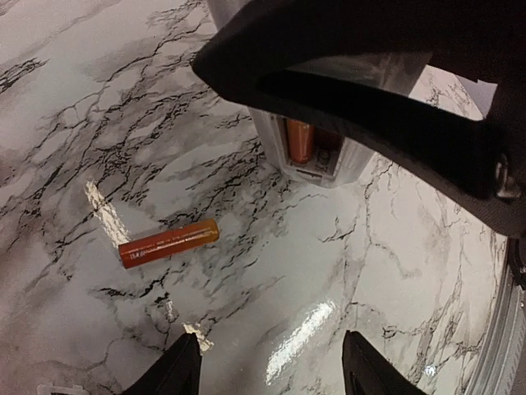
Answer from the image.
the orange battery at (x=136, y=253) separation from fingertips	0.06 meters
